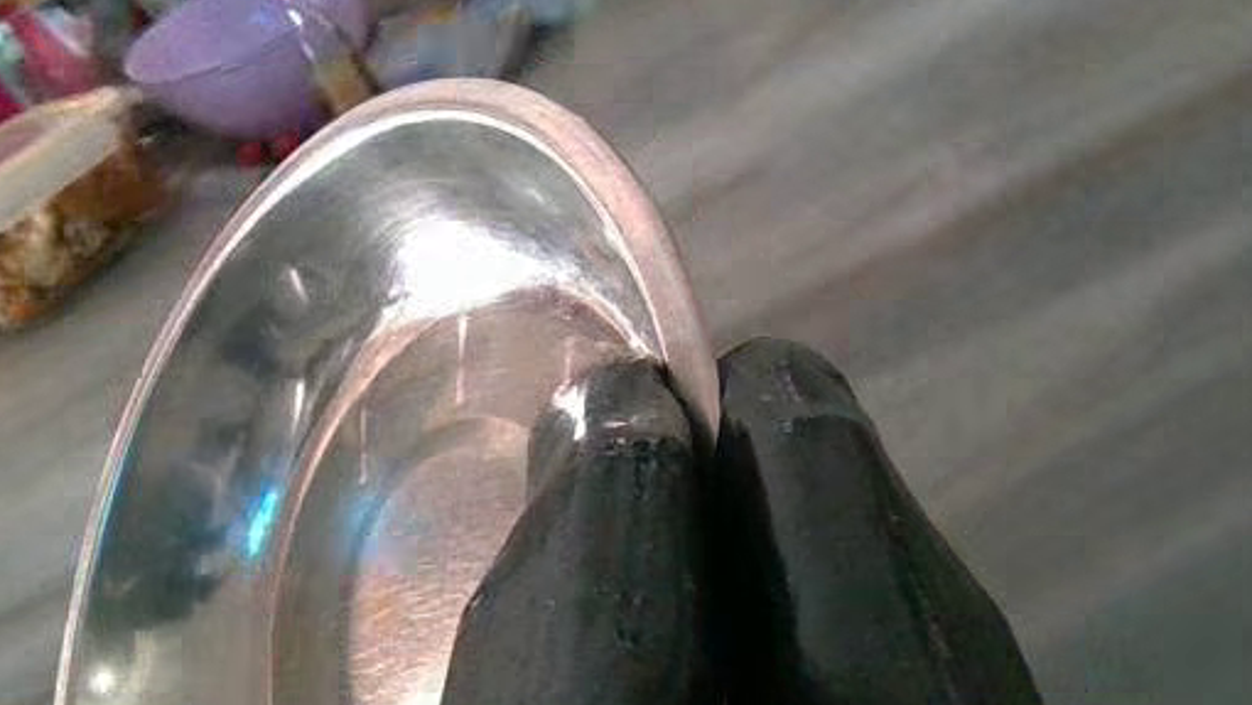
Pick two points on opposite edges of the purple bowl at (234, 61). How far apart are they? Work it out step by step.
True size ≈ 12.0 cm
Edge pixels: (145, 91), (367, 17)
Apparent size = √((367 - 145)² + (91 - 17)²) = 234 px
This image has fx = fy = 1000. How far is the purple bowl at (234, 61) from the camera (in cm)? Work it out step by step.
Distance = focal length × true size / apparent size = 1000 × 12.0 / 234 = 51.3 cm
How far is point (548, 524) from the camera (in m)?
0.07
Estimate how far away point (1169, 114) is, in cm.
24.4
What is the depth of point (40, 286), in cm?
48.1
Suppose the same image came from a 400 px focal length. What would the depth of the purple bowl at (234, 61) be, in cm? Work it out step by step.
Distance = focal length × true size / apparent size = 400 × 12.0 / 234 = 20.5 cm
